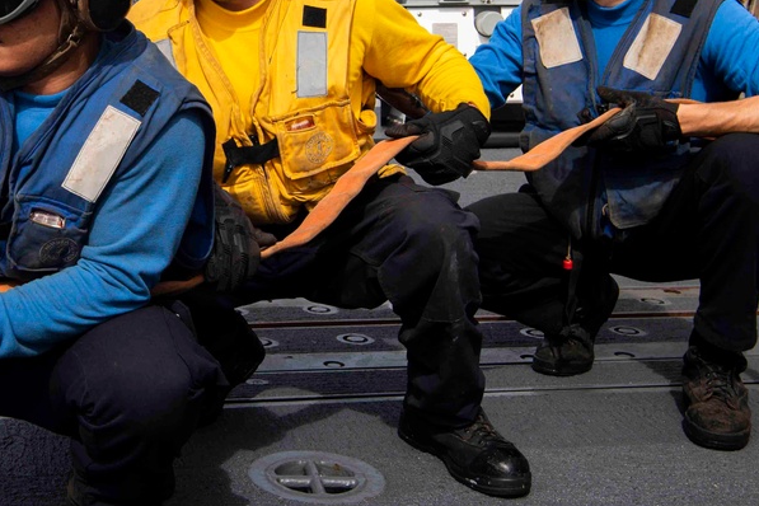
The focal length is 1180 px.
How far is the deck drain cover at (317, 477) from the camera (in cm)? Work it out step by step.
Opposite edges: (248, 471), (384, 481)
Real size: about 31.1 cm
Apparent size = sqrt((384 - 248)^2 + (481 - 471)^2) = 136 px
Distance from the camera = focal length * real size / apparent size = 1180 * 31.1 / 136 = 269.8 cm
